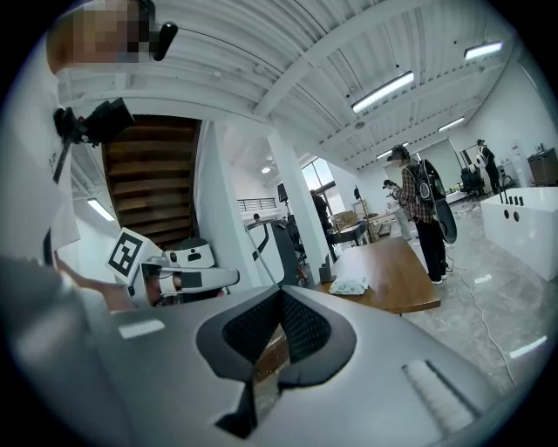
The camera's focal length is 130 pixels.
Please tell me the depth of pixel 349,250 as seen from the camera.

1259 mm

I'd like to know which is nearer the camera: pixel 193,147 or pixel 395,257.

pixel 395,257

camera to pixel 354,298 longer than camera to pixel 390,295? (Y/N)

Y

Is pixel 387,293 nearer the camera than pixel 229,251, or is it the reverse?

pixel 387,293

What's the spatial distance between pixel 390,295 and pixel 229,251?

1384 mm

